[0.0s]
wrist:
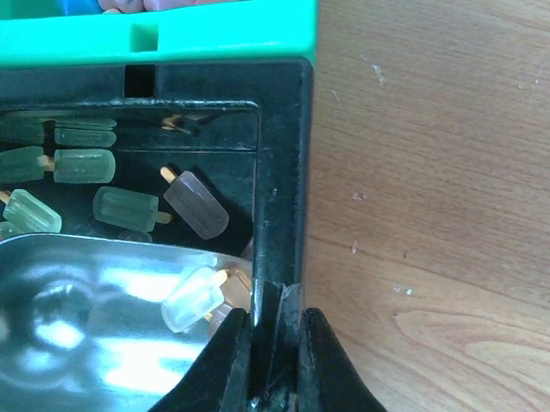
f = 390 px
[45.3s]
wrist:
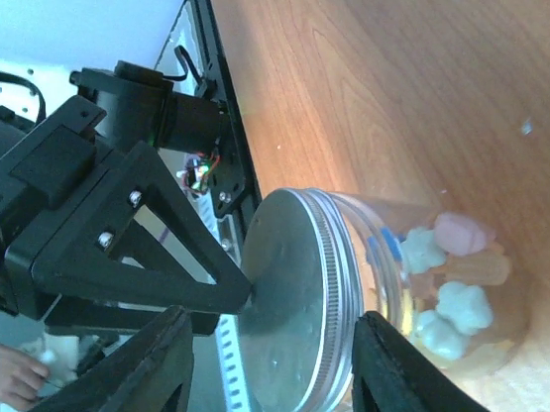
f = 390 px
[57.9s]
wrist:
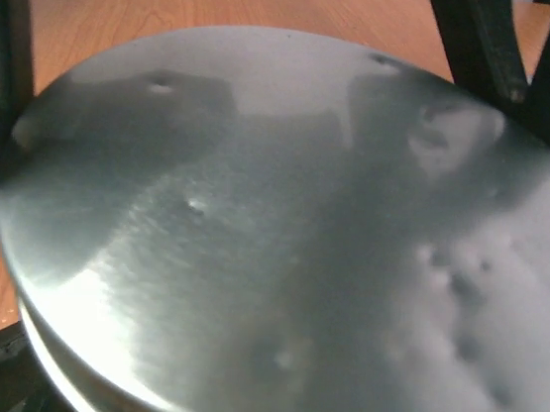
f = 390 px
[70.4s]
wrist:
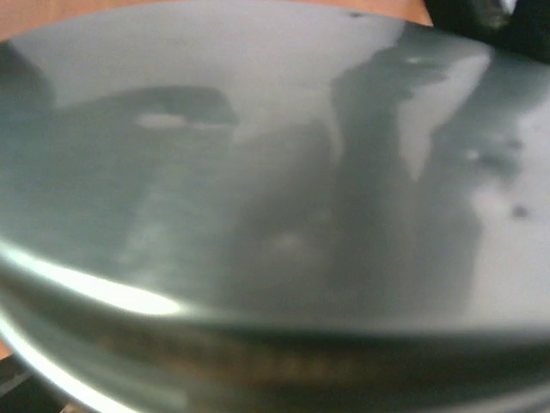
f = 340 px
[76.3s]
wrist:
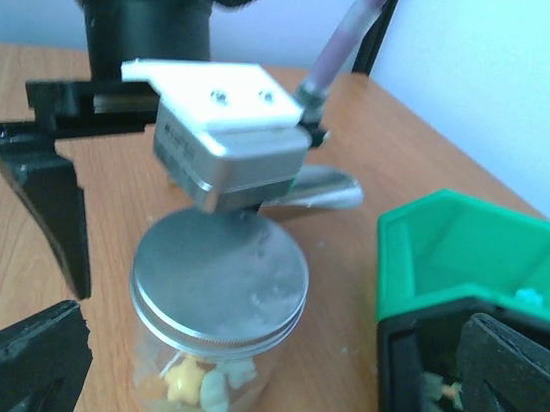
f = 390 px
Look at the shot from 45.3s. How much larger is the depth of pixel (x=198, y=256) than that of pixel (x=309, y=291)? 34 mm.
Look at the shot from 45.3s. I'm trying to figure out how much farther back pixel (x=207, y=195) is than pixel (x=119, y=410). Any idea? 398 mm.
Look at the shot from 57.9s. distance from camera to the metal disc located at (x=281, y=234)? 41 mm.
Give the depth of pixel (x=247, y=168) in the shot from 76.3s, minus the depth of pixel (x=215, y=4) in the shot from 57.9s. -234 mm.
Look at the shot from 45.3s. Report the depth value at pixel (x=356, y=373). 90 mm.
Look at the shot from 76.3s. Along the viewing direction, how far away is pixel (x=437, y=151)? 592 mm.
